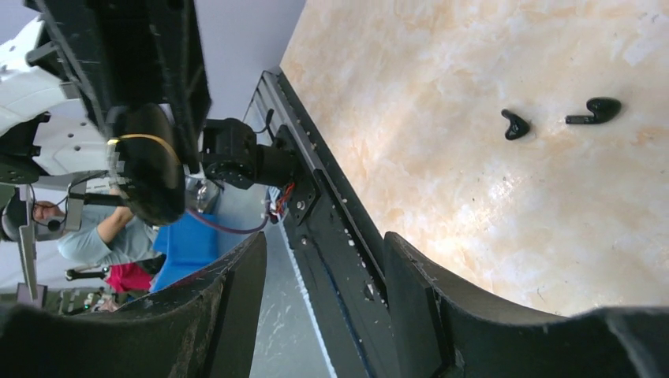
distance gripper fingertips→the spot at (x=147, y=167)? Roughly is fine. Answer: 3 inches
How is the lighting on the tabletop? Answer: Bright and fairly even
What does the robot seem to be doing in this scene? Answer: It seems to be handling or picking up small black pieces on a tabletop.
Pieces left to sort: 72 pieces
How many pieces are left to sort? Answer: There are 72 pieces left to sort.
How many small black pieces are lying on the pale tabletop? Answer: There are two small black pieces on the tabletop.
